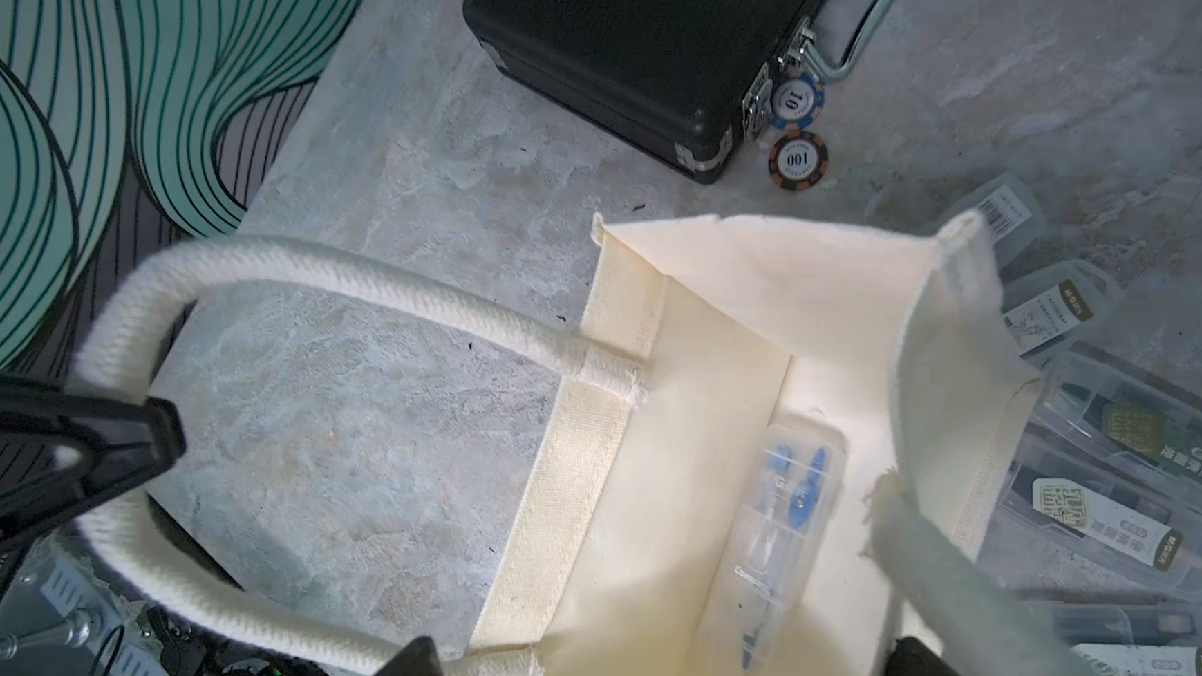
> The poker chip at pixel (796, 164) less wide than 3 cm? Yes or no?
no
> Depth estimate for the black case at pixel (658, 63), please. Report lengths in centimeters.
29.0
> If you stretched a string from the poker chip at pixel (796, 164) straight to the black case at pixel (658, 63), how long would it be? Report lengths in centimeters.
11.3
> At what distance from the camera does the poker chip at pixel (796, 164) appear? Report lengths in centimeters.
33.0
